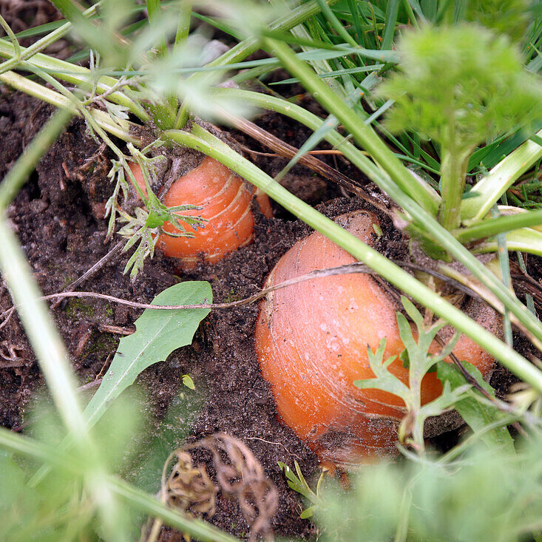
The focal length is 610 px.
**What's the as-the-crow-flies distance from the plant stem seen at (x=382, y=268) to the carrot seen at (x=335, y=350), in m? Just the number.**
0.035

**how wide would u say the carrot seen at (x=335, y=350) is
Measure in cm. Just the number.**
5.7

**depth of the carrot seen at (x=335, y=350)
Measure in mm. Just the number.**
159

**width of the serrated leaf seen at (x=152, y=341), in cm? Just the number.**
1.2

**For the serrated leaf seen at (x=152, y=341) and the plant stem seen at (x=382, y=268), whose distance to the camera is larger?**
serrated leaf

